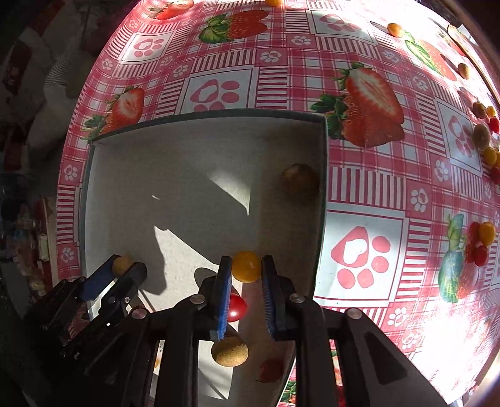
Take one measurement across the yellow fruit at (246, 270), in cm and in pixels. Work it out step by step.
Real span ≈ 2.0 cm
Opposite edges: (246, 251), (246, 282)
Span in pixels = 282 − 251 = 31 px
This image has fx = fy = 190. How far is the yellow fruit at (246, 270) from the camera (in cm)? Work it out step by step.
Depth = focal length × real span / span in pixels = 190 × 2.0 / 31 = 12.3 cm
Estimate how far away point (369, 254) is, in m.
0.114
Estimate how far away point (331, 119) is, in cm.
12.3
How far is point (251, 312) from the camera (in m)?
0.132
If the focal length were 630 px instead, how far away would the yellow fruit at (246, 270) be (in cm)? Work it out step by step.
Depth = focal length × real span / span in pixels = 630 × 2.0 / 31 = 40.6 cm
